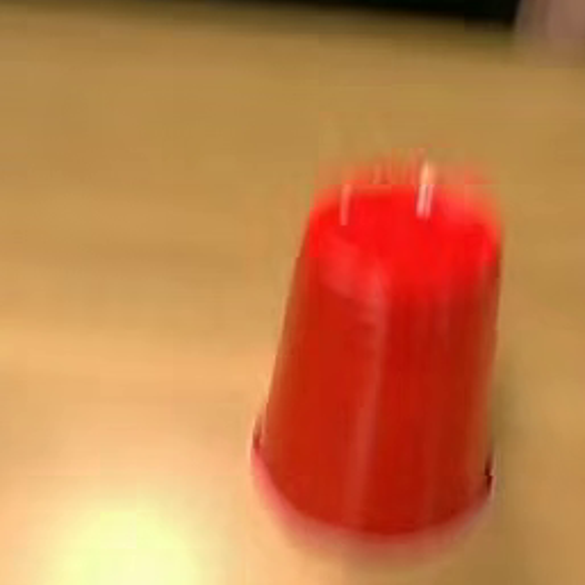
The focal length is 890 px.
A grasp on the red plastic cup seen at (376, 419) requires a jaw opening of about 69 millimeters.
